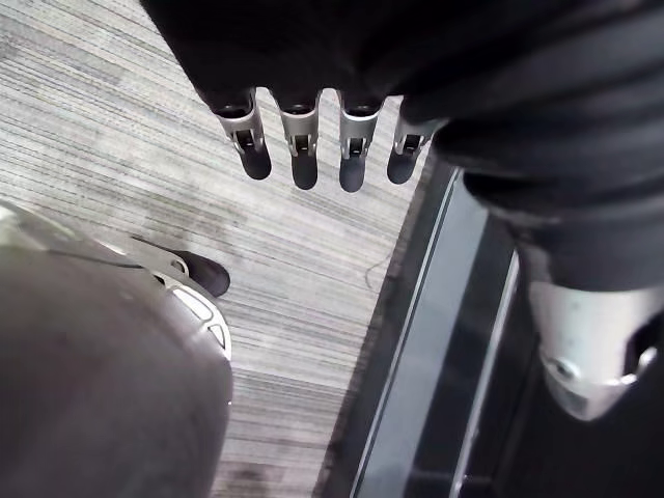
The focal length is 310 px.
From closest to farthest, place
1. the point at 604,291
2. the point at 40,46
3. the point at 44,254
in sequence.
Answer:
1. the point at 604,291
2. the point at 44,254
3. the point at 40,46

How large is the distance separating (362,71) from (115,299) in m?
0.150

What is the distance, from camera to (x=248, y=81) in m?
0.081

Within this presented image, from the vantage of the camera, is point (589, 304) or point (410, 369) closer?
point (589, 304)

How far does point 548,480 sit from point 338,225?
588mm

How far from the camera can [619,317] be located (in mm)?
80

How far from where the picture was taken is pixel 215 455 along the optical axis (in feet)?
0.571

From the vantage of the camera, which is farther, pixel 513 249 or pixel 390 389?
pixel 513 249

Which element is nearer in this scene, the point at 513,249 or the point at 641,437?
the point at 641,437

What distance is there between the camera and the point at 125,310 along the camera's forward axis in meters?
0.149

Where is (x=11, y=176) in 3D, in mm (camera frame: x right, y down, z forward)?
(-474, -117, 448)

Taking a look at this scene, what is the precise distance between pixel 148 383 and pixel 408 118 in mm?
140

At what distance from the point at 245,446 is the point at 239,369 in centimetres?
14.7

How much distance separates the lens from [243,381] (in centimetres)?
57.5

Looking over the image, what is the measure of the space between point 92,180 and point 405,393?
1.991ft

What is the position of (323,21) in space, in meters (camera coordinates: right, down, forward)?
(-0.004, -0.048, 0.063)

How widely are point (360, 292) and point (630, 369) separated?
0.557m

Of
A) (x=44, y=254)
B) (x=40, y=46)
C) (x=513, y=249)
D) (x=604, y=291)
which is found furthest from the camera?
(x=513, y=249)

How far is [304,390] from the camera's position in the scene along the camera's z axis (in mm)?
619

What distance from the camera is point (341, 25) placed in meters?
0.062

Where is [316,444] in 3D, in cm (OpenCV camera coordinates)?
(-4.9, 37.4, 63.5)

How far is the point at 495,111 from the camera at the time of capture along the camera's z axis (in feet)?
0.197

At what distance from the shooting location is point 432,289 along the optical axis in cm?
55.2
